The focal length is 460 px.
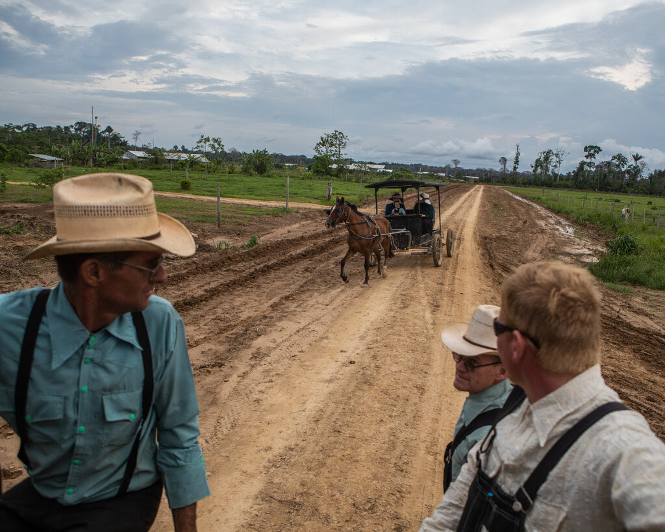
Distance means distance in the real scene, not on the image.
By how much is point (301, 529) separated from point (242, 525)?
0.41 m

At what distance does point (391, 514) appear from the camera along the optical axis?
3.29 metres

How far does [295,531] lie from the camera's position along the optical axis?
10.2 feet

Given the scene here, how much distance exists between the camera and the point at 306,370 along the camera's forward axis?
5520 mm

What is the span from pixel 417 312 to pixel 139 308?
6.58m

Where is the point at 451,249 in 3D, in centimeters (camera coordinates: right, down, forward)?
(350, -50, 1359)

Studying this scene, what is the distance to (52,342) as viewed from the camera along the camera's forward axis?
1654 millimetres

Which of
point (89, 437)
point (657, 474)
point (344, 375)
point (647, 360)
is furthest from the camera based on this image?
point (647, 360)

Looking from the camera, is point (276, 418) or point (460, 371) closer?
point (460, 371)

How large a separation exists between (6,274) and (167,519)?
7477 millimetres

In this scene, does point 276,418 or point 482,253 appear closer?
point 276,418

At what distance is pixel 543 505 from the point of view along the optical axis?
124 cm

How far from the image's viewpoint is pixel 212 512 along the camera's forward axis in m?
3.29

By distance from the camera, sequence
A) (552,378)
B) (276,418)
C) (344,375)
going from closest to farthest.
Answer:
(552,378) → (276,418) → (344,375)

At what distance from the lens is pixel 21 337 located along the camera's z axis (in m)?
1.64

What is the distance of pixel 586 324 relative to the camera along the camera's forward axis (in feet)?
4.13

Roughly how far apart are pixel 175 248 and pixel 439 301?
7365 millimetres

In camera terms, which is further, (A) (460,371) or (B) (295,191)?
(B) (295,191)

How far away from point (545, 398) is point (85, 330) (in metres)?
1.58

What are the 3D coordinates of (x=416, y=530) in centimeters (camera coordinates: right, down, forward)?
(57, 180, 315)

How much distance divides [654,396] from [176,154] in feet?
215

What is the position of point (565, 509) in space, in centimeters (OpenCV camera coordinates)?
(60, 63, 120)

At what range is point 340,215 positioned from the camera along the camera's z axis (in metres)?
10.4
